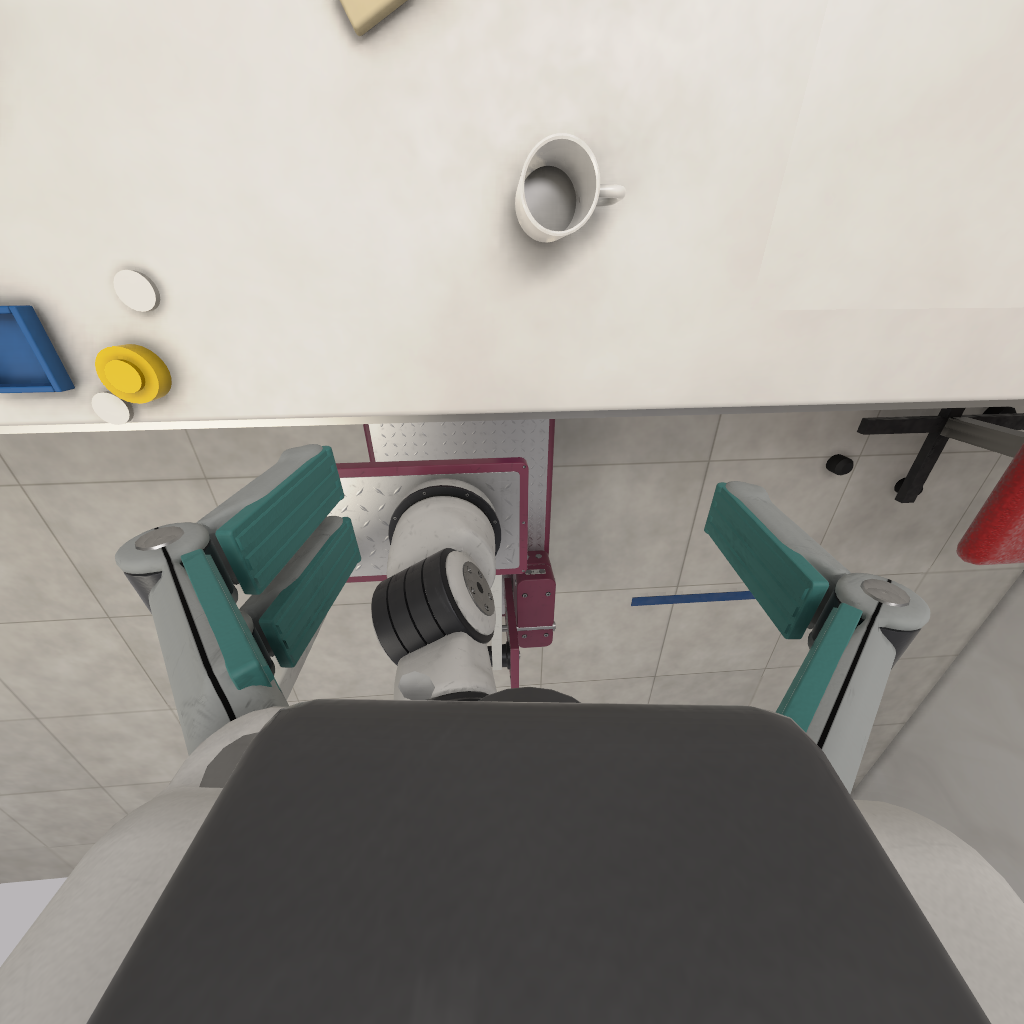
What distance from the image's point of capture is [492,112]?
430 millimetres

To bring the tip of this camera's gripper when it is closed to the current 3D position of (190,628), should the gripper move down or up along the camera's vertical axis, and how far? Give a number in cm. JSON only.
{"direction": "down", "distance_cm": 2.0}

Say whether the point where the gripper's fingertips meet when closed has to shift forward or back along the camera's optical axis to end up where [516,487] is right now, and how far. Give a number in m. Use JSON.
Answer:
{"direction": "forward", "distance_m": 0.483}

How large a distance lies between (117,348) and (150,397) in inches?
2.41

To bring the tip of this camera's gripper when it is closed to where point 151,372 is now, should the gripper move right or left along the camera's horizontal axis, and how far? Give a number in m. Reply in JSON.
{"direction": "left", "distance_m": 0.463}

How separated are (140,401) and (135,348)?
0.066m

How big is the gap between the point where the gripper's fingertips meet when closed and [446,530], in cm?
38.5

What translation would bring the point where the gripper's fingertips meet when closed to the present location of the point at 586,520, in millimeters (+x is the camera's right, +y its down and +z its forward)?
(290, 36, 1444)

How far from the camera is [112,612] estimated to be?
1622mm

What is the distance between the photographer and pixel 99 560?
4.926 feet

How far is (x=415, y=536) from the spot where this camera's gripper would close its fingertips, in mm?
412

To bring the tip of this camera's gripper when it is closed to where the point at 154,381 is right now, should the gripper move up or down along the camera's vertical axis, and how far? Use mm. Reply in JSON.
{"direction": "up", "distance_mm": 166}

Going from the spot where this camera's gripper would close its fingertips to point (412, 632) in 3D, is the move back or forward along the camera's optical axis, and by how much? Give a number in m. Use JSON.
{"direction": "forward", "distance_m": 0.276}

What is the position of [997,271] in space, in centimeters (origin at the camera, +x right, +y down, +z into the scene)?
(66.5, -33.0, 54.5)

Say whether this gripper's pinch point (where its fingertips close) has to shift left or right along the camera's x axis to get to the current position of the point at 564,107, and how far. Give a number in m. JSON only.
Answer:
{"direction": "right", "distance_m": 0.052}

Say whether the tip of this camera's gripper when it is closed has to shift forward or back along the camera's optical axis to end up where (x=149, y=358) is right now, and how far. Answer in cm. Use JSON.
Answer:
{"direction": "forward", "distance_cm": 37.2}

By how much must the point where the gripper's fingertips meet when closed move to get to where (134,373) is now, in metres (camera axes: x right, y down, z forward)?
(-0.477, -0.172, 0.366)

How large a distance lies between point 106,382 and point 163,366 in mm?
67

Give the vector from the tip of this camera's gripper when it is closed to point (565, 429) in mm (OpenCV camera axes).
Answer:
(182, -286, 1256)

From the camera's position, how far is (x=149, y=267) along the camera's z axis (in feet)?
1.553
